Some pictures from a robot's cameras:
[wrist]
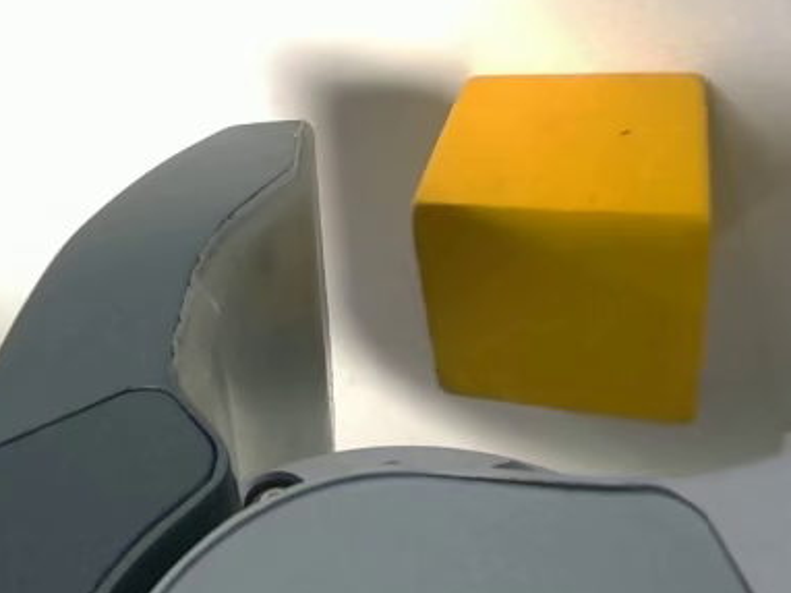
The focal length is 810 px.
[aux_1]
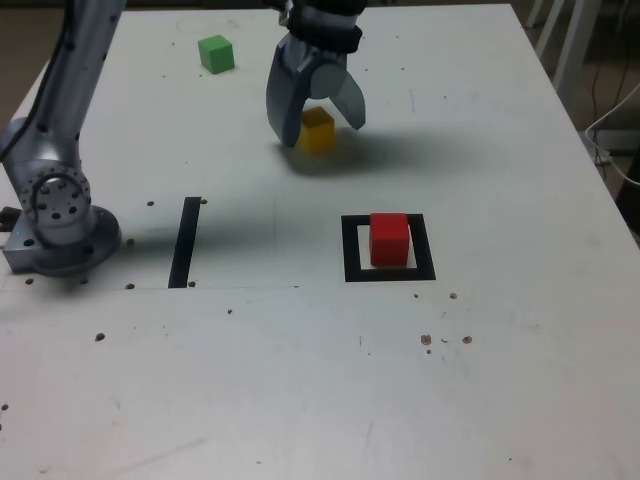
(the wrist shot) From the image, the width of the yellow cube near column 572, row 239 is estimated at 3.8 cm.
